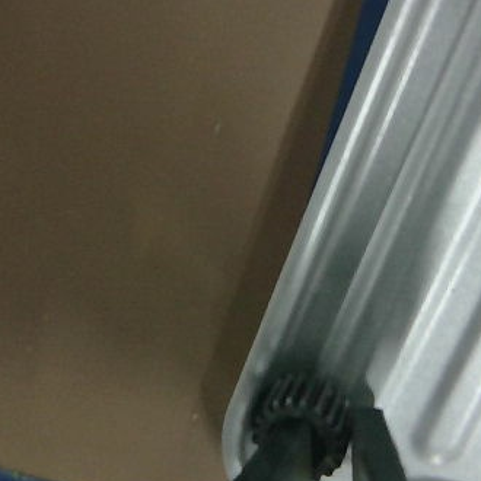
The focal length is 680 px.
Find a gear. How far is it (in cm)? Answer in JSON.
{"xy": [299, 397], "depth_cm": 15.2}
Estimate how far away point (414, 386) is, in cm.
15.8
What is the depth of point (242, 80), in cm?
14.2
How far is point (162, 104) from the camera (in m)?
0.145
